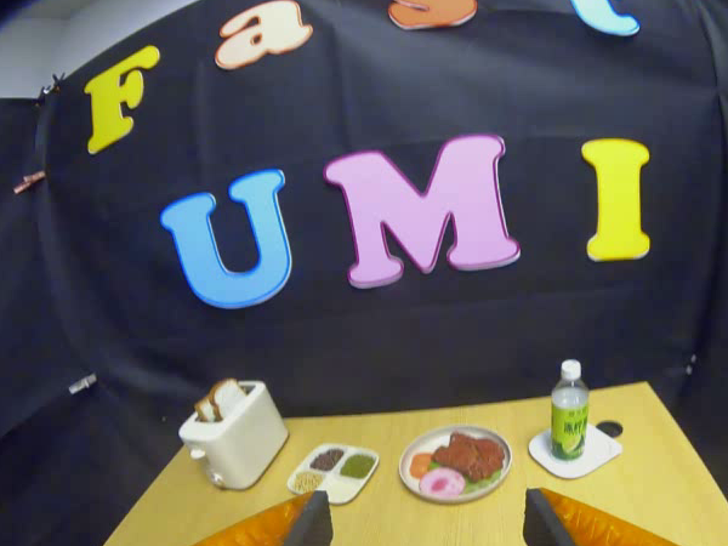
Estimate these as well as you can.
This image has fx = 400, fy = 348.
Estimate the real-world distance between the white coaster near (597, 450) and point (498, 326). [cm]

38.3 centimetres.

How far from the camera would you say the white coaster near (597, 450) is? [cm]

54.3 centimetres.

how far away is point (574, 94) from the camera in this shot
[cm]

68.5 centimetres.

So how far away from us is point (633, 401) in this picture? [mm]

677 millimetres.

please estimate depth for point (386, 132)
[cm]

78.3 centimetres.

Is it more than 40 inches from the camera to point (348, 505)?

No.

